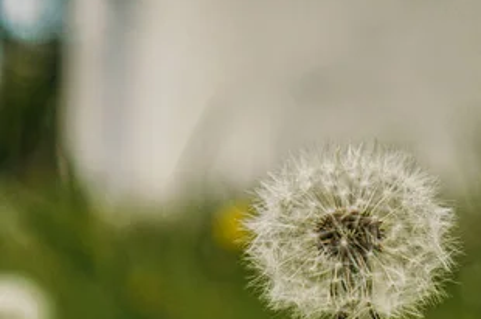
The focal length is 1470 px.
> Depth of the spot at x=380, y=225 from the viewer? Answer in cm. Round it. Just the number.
35
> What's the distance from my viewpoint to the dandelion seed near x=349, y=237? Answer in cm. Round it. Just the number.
35
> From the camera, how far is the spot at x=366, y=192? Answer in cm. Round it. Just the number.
36
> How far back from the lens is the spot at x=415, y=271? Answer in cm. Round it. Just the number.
35
